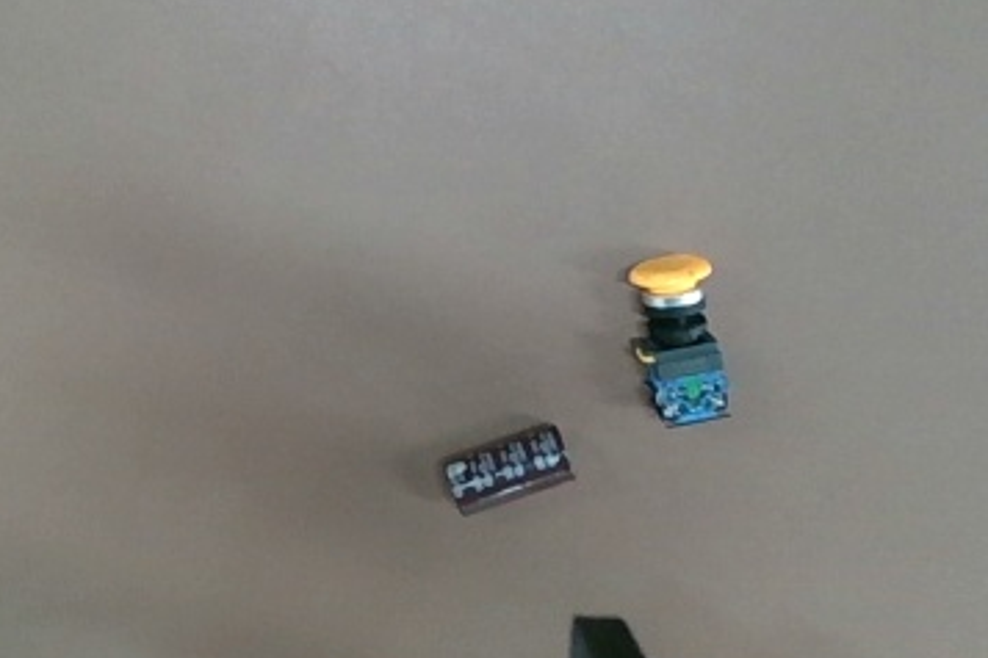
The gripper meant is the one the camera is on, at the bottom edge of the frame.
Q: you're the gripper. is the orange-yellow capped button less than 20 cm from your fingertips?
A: No.
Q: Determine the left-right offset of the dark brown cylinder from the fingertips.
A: Right by 10.2 cm.
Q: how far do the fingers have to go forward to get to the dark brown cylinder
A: 36.4 cm.
